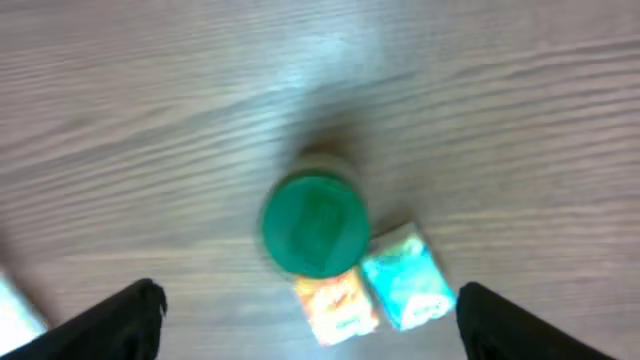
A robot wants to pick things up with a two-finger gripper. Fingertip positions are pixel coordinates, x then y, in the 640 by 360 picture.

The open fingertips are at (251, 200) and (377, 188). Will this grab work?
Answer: Yes

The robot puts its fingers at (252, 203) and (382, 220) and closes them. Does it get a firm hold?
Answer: Yes

